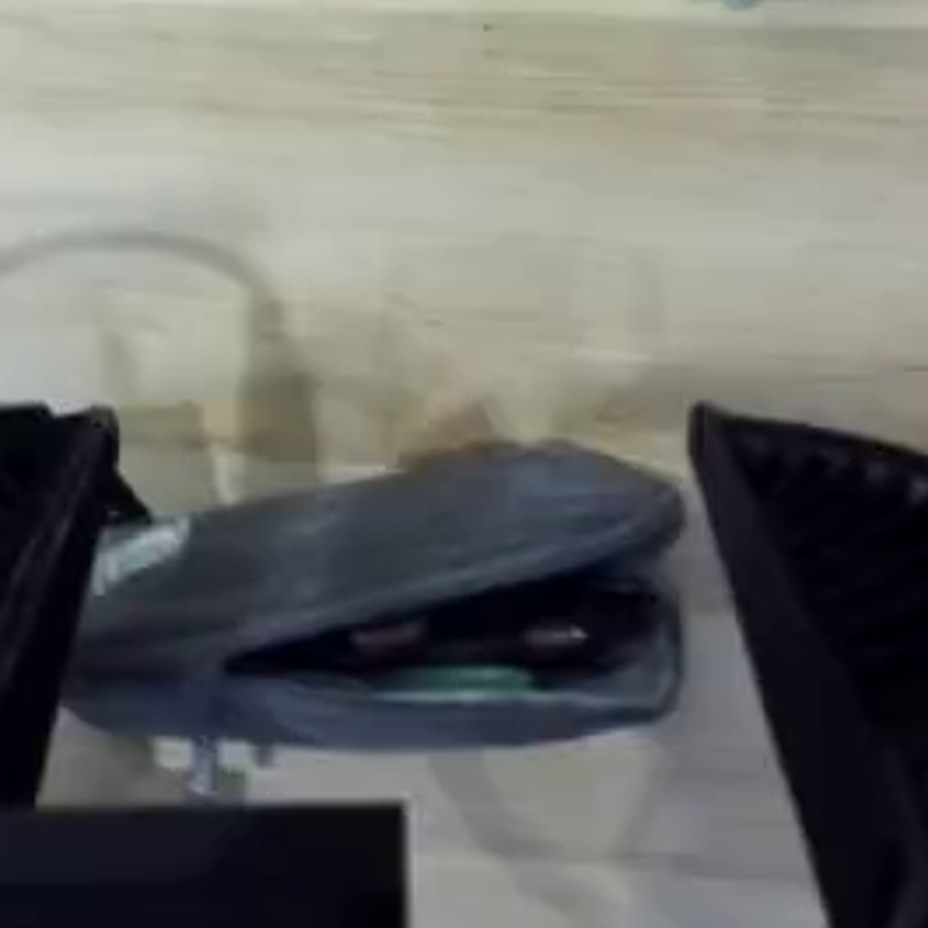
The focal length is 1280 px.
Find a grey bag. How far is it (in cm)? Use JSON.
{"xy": [421, 607], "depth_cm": 40.8}
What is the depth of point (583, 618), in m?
0.417
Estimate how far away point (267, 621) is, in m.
0.405
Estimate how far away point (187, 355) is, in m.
0.505
